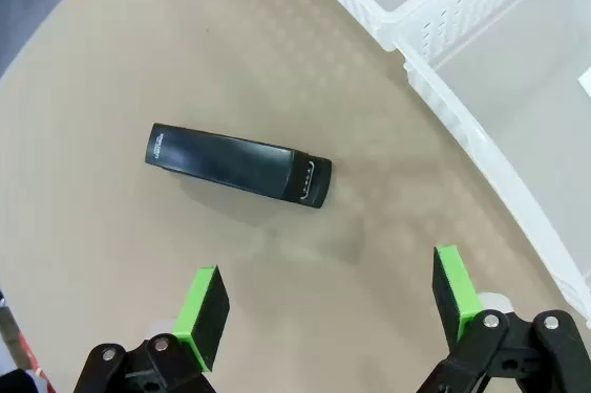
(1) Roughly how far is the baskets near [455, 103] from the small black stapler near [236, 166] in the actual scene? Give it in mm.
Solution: 118 mm
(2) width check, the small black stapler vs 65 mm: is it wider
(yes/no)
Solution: no
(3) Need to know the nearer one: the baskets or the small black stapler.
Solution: the baskets
